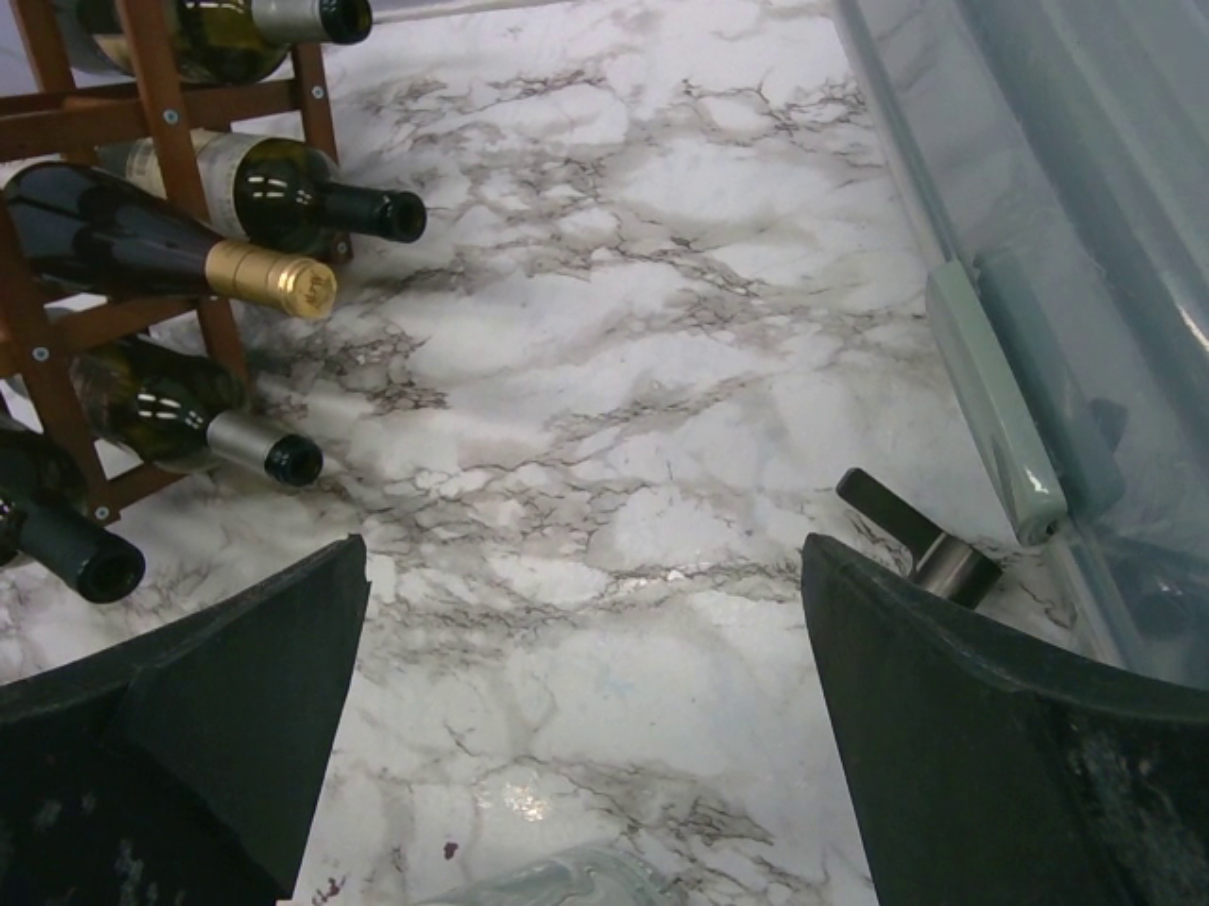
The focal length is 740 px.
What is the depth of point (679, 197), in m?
0.458
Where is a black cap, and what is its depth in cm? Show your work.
Pixel: (295, 457)
Opposite edges: (272, 449), (319, 473)
Span in the image = √((319 - 272)² + (473 - 449)²) = 53 px
True span ≈ 2.8 cm
Distance = focal length · true span / span in the image = 740 · 2.8 / 53 = 39.1 cm
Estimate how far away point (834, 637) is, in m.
0.126
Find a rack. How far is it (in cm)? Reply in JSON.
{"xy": [65, 121], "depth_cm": 39.1}
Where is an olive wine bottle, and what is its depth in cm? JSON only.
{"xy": [44, 495], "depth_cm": 36.8}
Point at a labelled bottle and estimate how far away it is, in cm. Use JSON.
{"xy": [274, 197], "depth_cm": 45.4}
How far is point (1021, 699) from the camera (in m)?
0.068
